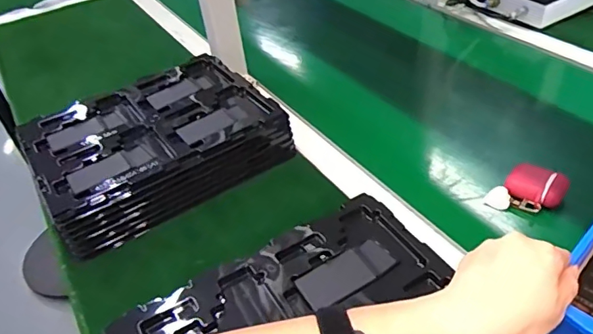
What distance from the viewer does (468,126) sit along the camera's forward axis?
996 millimetres

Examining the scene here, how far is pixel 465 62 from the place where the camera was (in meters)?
0.92

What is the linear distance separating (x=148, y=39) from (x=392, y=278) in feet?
2.47

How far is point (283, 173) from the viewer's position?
0.58 m

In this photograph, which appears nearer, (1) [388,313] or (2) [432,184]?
(1) [388,313]

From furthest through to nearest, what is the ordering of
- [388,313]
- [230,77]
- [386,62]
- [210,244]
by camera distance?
1. [386,62]
2. [230,77]
3. [210,244]
4. [388,313]

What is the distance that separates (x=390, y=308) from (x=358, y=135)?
2.557 ft

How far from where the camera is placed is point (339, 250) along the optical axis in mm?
441

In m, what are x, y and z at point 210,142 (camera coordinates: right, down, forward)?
(-0.097, -0.028, 0.553)

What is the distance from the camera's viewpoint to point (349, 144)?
1.08 m

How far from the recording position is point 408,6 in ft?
3.06

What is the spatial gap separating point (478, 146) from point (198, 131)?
2.156 ft

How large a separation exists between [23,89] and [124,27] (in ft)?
0.74

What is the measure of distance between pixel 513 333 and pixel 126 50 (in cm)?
86.1

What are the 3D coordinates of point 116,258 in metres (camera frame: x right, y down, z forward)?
(-0.185, 0.093, 0.507)

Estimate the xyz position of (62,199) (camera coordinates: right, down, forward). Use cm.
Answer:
(-23.1, 3.2, 49.0)

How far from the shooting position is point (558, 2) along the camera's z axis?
78.1 cm

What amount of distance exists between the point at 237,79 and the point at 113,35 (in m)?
0.43

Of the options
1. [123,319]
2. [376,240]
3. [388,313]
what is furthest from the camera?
[376,240]

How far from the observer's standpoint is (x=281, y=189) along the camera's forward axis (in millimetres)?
567

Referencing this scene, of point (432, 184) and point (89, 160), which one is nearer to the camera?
point (89, 160)

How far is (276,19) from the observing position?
105.2 cm

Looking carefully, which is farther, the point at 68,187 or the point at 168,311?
the point at 68,187
